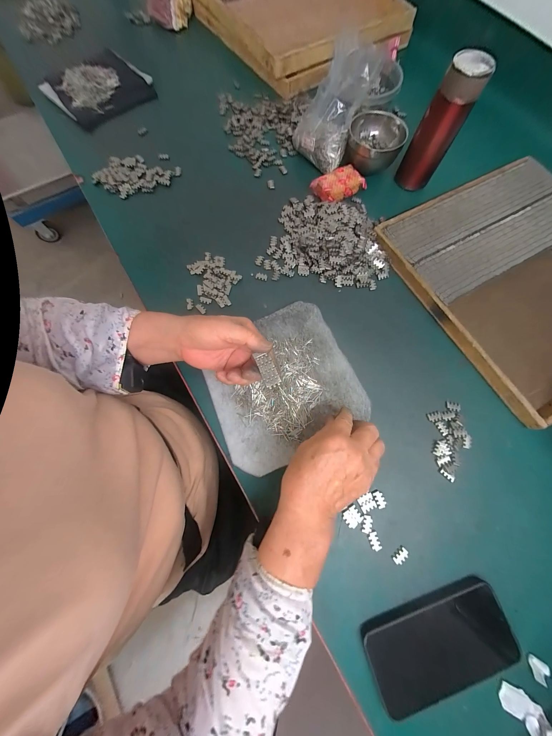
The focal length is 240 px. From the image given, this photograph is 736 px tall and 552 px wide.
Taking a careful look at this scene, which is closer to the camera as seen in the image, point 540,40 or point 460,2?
point 540,40

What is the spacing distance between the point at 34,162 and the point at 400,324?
1970mm

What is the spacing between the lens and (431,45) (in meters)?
0.62

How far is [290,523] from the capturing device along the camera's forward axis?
0.719 ft

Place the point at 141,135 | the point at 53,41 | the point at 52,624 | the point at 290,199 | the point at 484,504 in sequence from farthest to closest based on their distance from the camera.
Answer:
the point at 53,41, the point at 141,135, the point at 290,199, the point at 484,504, the point at 52,624

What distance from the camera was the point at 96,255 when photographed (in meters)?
1.32

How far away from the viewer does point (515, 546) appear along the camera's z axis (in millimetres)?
301

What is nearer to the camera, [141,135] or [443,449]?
[443,449]

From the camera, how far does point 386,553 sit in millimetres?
295

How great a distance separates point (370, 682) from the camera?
0.26 metres

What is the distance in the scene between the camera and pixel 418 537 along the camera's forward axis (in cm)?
30.1

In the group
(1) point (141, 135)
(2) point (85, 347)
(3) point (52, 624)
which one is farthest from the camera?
(1) point (141, 135)

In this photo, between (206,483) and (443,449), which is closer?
(443,449)

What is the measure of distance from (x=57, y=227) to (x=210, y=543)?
1.63 meters

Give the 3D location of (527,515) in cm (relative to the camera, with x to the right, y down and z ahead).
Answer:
(33.7, 19.7, 31.6)

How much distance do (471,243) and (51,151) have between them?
1976mm

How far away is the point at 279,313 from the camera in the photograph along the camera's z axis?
1.261ft

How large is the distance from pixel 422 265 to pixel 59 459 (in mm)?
529

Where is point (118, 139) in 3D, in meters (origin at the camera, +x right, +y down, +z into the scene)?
(-0.354, -0.513, 0.530)

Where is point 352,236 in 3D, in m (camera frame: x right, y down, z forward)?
(0.131, -0.225, 0.405)

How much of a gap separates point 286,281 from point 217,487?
0.38m

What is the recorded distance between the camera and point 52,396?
0.21m

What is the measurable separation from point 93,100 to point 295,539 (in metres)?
0.89
